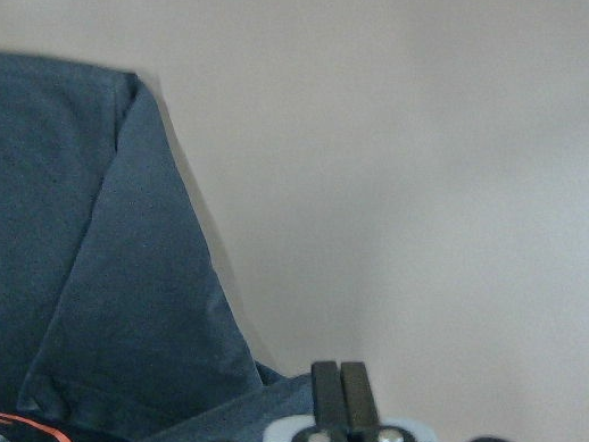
Guess how far the spot at [181, 401] is from the lens. Give it in inches. Roughly is fine.
around 13 in

Camera distance of the spot at [500, 405]? Give it in inches. Roughly is fine.
around 14 in

From the spot at [73, 227], how far is the spot at [181, 401]? Give it in inches. Roughly is fine.
around 5 in

what depth is the spot at [167, 52] at
Give it in inches. Roughly is fine.
around 14 in

Estimate how far the spot at [167, 52] lies from the spot at [26, 142] in the physical scene. Give it in inches. Roughly is fine.
around 4 in

How far from the camera would you say the spot at [73, 227] is? Give it in inches. Roughly is fine.
around 14 in

How much distance separates the camera from the spot at [26, 142]? Give it in inches. Roughly is fine.
around 14 in

